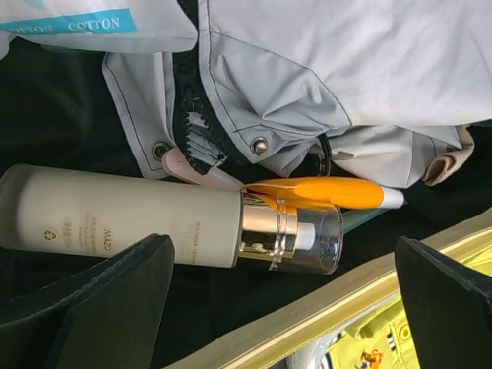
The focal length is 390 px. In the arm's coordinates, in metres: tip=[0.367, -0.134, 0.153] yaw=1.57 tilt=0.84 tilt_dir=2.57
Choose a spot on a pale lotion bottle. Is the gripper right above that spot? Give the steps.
Pale lotion bottle: pixel (125, 226)
Where the gripper would land: (227, 212)
Error right in the picture ≈ -0.047 m
Error up in the picture ≈ -0.004 m
Picture right, in the arm's axes = (cos(yaw), sin(yaw)) = (cos(1.57), sin(1.57)) = (0.001, 1.000)
Picture up, in the arm's axes = (-sin(yaw), cos(yaw)) = (-1.000, 0.001)
Move = error right × picture right + error up × picture up = -0.047 × (0.001, 1.000) + (-0.004) × (-1.000, 0.001) = (0.004, -0.047) m
New position = tip + move = (0.367, -0.134) + (0.004, -0.047) = (0.371, -0.181) m
Distance to move = √(0.004² + (-0.047)²) = 0.047 m
Lined up (within 0.02 m)? 0.047 ≥ 0.02, so no
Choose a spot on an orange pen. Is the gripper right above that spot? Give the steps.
Orange pen: pixel (340, 193)
Where the gripper would land: (227, 212)
Error right in the picture ≈ 0.074 m
Error up in the picture ≈ 0.002 m
Picture right, in the arm's axes = (cos(yaw), sin(yaw)) = (cos(1.57), sin(1.57)) = (0.001, 1.000)
Picture up, in the arm's axes = (-sin(yaw), cos(yaw)) = (-1.000, 0.001)
Move = error right × picture right + error up × picture up = 0.074 × (0.001, 1.000) + 0.002 × (-1.000, 0.001) = (-0.002, 0.074) m
New position = tip + move = (0.367, -0.134) + (-0.002, 0.074) = (0.365, -0.060) m
Distance to move = √((-0.002)² + 0.074²) = 0.074 m
Lined up (within 0.02 m)? 0.074 ≥ 0.02, so no
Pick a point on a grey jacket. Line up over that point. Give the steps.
Grey jacket: pixel (390, 44)
Where the gripper would land: (227, 212)
Error right in the picture ≈ 0.090 m
Error up in the picture ≈ 0.086 m
Picture right, in the arm's axes = (cos(yaw), sin(yaw)) = (cos(1.57), sin(1.57)) = (0.001, 1.000)
Picture up, in the arm's axes = (-sin(yaw), cos(yaw)) = (-1.000, 0.001)
Move = error right × picture right + error up × picture up = 0.090 × (0.001, 1.000) + 0.086 × (-1.000, 0.001) = (-0.086, 0.090) m
New position = tip + move = (0.367, -0.134) + (-0.086, 0.090) = (0.281, -0.044) m
Distance to move = √((-0.086)² + 0.090²) = 0.124 m
Lined up to begin with (within 0.02 m)? 0.124 ≥ 0.02, so no
